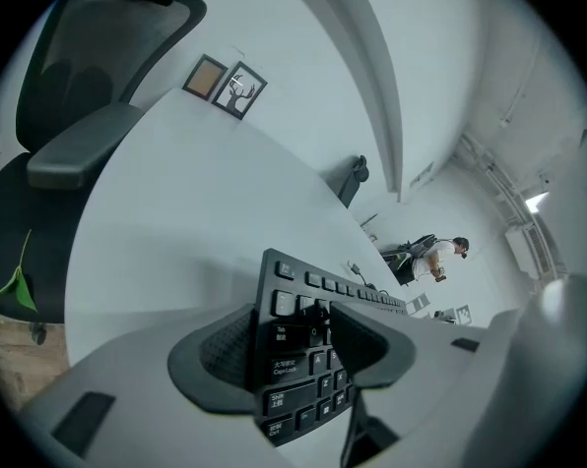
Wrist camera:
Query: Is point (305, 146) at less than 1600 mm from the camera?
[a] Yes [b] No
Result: [a]
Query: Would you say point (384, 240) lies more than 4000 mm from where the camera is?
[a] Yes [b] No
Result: [b]
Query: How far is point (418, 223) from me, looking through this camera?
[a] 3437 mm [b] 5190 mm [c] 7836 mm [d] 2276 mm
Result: [d]
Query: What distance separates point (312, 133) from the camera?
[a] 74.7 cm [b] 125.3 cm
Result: [a]
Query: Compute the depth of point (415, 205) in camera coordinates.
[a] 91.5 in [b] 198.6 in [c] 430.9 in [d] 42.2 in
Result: [a]
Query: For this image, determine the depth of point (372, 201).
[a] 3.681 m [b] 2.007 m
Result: [b]
